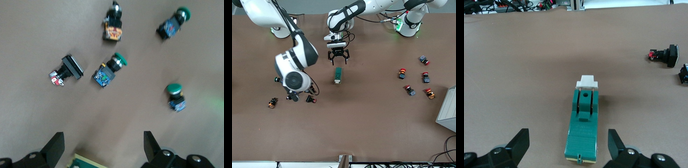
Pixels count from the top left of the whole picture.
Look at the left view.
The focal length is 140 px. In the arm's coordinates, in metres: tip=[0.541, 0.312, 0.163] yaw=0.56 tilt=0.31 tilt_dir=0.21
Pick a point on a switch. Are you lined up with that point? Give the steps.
Switch: pixel (84, 162)
Where the gripper would land: (87, 95)
Error right in the image ≈ -0.018 m
Error up in the image ≈ -0.164 m
Image right, in the arm's axes = (cos(yaw), sin(yaw)) = (cos(0.56), sin(0.56)) = (0.847, 0.531)
Image up, in the arm's axes = (-sin(yaw), cos(yaw)) = (-0.531, 0.847)
Move = error right * image right + error up * image up = -0.018 * (0.847, 0.531) + (-0.164) * (-0.531, 0.847) = (0.072, -0.148) m
Goal = tip + move = (0.541, 0.312) + (0.072, -0.148) = (0.613, 0.164) m
Distance to move = sqrt(0.072^2 + (-0.148)^2) = 0.165 m
Lined up (within 0.02 m)? 0.165 >= 0.02, so no
